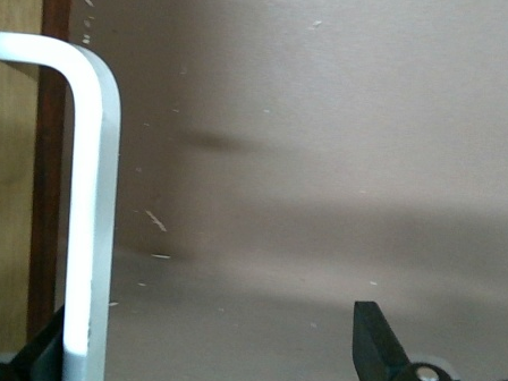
side offset the handle located at (92, 211): left by 3cm
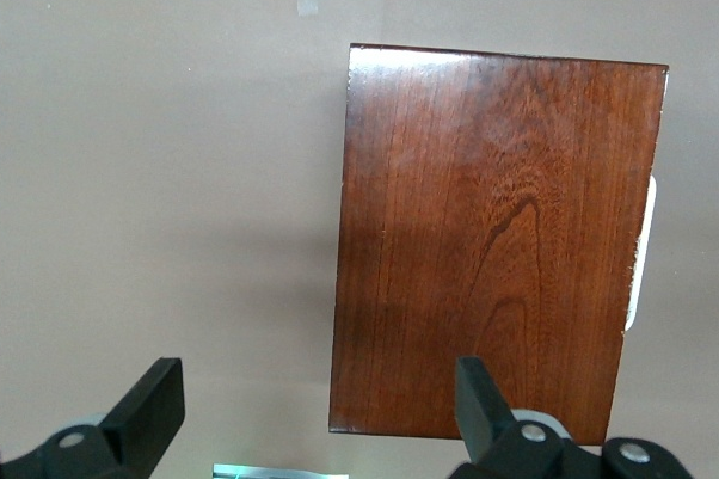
side offset the box located at (487, 252): right by 13cm
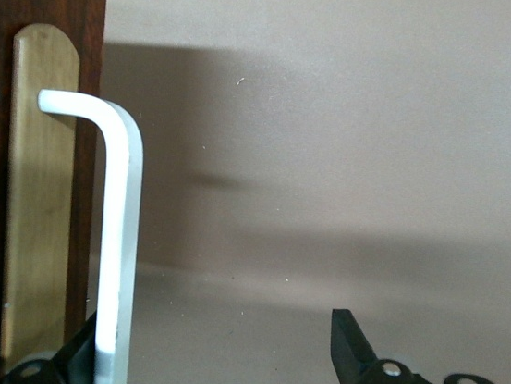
side offset the handle located at (117, 244): left by 3cm
